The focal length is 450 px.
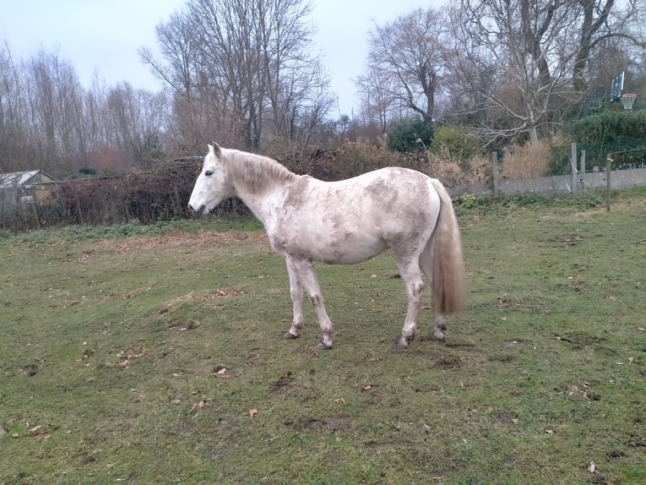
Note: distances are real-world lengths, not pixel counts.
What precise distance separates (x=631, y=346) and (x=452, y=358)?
150cm

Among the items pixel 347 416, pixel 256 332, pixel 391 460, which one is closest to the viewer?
pixel 391 460

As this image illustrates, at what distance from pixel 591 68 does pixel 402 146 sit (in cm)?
940

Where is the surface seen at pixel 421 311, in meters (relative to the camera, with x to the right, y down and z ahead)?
(1.16, 0.81, 5.26)

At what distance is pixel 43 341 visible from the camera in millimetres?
5188

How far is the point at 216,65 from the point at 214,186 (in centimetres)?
2219

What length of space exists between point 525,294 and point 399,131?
21.0m

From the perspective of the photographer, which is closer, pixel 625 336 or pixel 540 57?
pixel 625 336

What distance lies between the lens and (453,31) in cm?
1786

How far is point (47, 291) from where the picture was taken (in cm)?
791

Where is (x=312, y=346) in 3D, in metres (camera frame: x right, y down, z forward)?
(-0.11, 1.02, 4.39)

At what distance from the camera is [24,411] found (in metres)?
3.53

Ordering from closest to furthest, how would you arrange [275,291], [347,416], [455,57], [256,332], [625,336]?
[347,416]
[625,336]
[256,332]
[275,291]
[455,57]

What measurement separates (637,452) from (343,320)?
3.05 meters

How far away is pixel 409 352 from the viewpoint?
160 inches

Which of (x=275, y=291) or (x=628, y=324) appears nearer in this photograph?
(x=628, y=324)

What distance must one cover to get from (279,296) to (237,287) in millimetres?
984

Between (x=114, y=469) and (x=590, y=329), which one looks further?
(x=590, y=329)

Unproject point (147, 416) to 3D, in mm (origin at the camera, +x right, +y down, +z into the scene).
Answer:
(-1290, 1281, 3282)

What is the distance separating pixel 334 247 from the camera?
407 centimetres

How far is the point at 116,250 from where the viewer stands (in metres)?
11.8

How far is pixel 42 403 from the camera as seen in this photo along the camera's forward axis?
364 cm

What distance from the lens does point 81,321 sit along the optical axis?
5.88 m
